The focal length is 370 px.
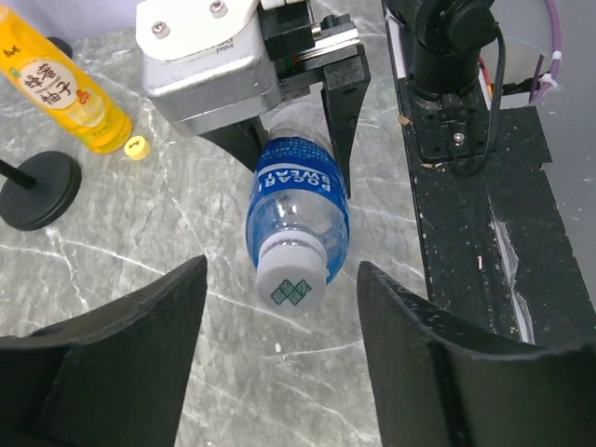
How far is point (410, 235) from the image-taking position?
13.31 inches

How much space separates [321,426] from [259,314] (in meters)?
0.11

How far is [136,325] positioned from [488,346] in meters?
0.08

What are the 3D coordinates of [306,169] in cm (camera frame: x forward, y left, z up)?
(17.9, -0.5, 2.8)

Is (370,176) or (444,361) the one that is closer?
(444,361)

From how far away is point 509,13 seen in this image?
1.349 ft

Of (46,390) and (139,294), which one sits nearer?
(46,390)

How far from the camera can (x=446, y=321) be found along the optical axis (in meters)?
0.09

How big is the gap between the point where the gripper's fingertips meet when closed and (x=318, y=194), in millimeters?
39

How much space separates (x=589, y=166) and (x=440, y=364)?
1.164ft

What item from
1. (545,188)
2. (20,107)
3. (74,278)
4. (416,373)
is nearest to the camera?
(416,373)

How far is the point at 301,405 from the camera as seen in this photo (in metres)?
0.30

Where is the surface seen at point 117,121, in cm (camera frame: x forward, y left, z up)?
(46.5, 23.0, 13.4)

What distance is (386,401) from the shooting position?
0.333ft

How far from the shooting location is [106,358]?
0.07 metres

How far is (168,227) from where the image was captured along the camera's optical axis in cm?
40.9

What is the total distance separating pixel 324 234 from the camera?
0.538 feet

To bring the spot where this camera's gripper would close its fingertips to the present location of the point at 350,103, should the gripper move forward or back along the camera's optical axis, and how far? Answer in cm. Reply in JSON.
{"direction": "forward", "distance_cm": 3.9}

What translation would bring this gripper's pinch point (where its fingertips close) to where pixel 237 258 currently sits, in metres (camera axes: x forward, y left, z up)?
(0.222, 0.054, -0.015)

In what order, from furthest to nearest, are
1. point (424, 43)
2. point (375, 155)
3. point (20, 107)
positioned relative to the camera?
point (20, 107)
point (375, 155)
point (424, 43)

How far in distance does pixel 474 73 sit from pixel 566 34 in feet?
0.40

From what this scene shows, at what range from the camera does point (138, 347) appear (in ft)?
0.28

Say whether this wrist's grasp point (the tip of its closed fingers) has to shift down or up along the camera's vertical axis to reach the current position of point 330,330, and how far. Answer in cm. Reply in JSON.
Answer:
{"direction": "down", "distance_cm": 7.4}

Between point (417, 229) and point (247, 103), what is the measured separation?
0.836ft

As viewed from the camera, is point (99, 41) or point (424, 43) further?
point (99, 41)

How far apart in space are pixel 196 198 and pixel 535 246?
0.34 metres

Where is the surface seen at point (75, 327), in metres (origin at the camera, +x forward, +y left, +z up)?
(0.081, 0.050, -0.023)
